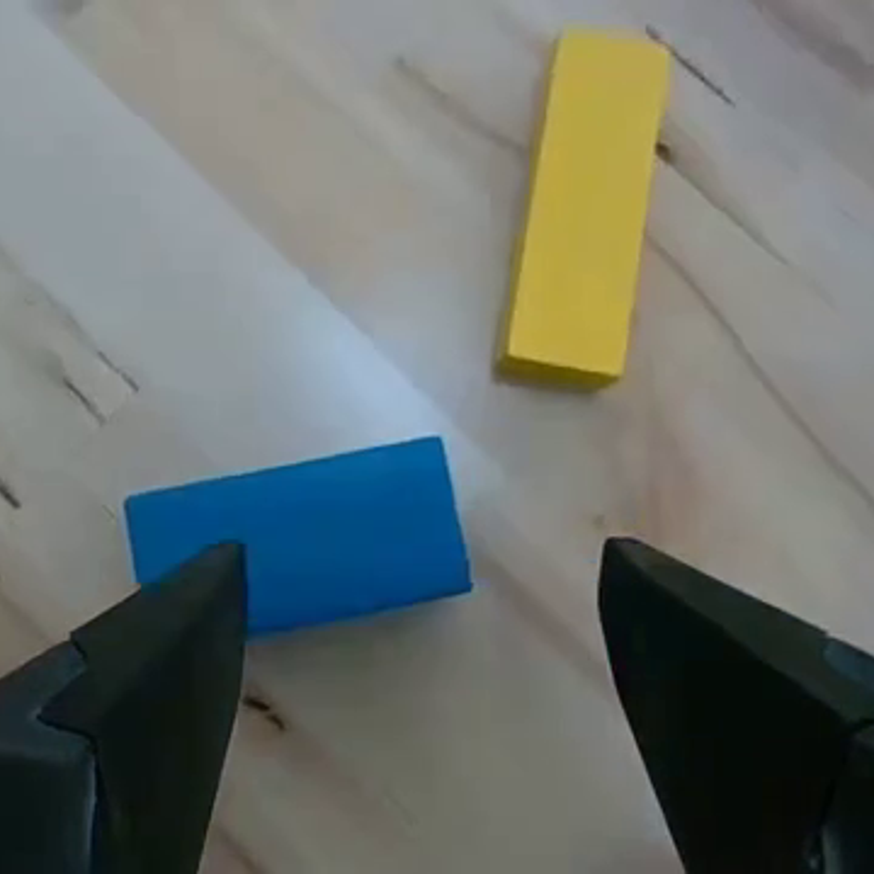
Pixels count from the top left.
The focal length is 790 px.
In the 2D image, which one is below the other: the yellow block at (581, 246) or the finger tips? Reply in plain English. The finger tips appear below the yellow block at (581, 246) in the 2D image.
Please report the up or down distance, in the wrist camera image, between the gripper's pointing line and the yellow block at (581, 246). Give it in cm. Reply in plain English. Go 4 cm up.
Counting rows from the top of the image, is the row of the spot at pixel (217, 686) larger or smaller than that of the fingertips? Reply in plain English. The row number is larger for the spot at pixel (217, 686).
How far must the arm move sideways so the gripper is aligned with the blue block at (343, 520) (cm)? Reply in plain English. For the blue block at (343, 520): 1 cm to the left.
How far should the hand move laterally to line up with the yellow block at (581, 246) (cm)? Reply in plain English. My estimate is 4 cm to the right.
